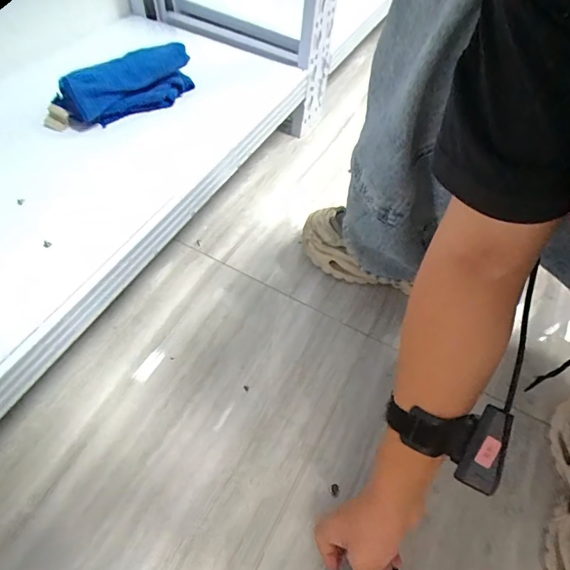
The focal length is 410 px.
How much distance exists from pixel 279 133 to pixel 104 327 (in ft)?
1.60

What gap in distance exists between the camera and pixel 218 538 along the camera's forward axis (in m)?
0.45

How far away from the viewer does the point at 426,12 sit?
1.008ft

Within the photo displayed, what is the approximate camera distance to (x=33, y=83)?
1042 mm

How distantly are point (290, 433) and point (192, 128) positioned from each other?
0.57 meters

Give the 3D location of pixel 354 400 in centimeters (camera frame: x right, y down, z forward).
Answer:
(9.3, 15.4, 54.7)

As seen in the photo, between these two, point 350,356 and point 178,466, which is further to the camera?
point 350,356

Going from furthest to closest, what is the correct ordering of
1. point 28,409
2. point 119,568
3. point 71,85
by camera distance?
point 71,85, point 28,409, point 119,568

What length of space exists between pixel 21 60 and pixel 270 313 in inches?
34.81

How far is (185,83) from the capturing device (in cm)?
64.9

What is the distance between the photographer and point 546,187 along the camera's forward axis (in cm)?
26.3

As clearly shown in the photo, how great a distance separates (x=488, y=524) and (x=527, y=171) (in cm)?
40.7

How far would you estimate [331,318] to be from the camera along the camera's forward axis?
0.61 metres

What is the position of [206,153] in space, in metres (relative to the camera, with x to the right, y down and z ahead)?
(-0.168, -0.280, 0.879)

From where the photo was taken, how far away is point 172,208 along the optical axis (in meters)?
0.53

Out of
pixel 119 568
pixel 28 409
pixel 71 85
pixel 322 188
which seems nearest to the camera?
pixel 119 568

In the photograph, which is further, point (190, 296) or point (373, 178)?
point (190, 296)

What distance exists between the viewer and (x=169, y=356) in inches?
22.08

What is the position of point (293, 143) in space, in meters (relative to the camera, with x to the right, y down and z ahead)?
(0.017, -0.282, 0.825)

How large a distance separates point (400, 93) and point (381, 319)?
0.34 meters

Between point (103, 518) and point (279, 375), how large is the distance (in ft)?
0.84

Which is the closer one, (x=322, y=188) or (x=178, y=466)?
(x=178, y=466)

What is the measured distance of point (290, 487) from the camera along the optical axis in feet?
1.56
